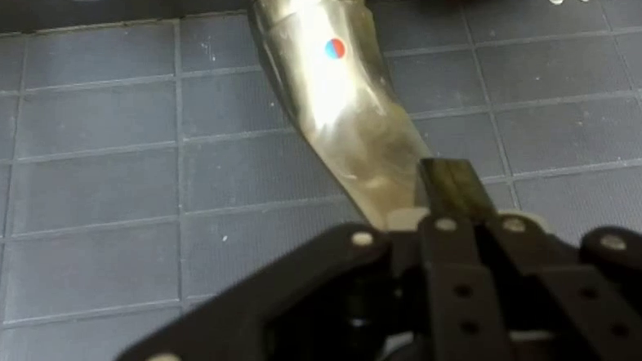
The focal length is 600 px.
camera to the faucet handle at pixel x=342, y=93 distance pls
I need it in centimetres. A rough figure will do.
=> 23 cm.
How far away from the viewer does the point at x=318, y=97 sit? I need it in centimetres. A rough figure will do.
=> 23 cm.
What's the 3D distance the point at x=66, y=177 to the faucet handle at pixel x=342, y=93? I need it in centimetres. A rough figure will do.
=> 21 cm.
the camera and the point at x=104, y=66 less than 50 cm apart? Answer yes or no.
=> Yes.
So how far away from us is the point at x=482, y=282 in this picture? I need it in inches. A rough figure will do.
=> 4 in.
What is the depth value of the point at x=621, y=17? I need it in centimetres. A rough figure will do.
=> 40 cm.
